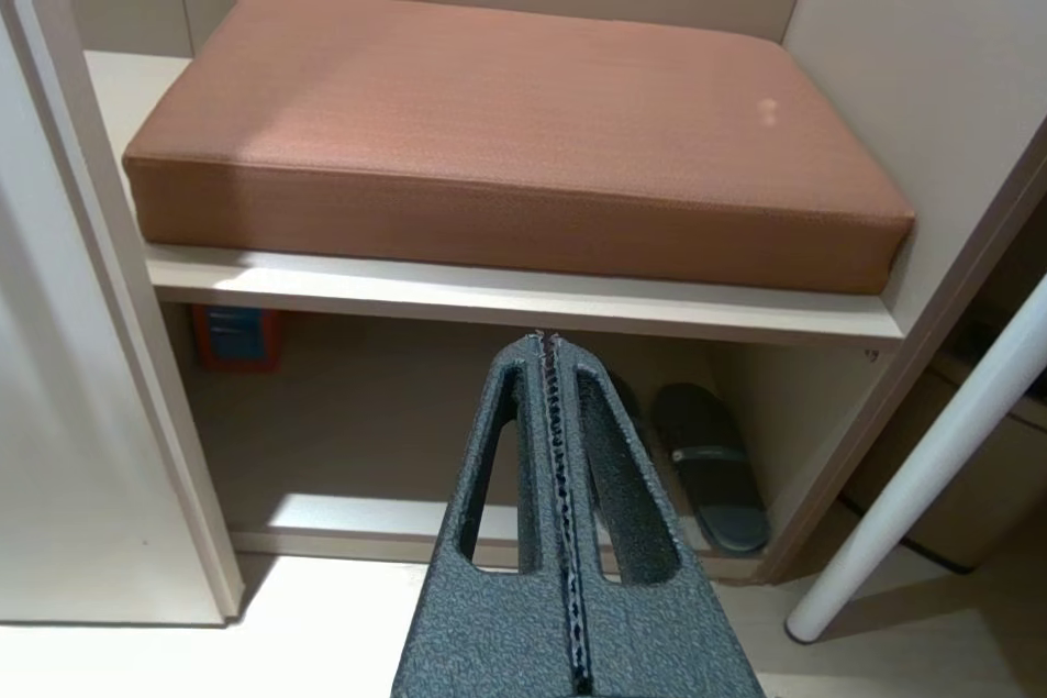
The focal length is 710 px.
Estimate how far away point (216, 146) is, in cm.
59.5
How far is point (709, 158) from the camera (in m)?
0.640
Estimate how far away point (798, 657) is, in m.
0.865
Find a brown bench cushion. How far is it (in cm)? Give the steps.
Position in the image: (371, 128)
Opposite edges: (153, 112), (877, 164)
Apparent size = √((877 - 153)² + (164 - 112)²) = 726 px
Real size ≈ 66.7 cm
Distance from the camera = focal length × real size / apparent size = 710 × 66.7 / 726 = 65.2 cm
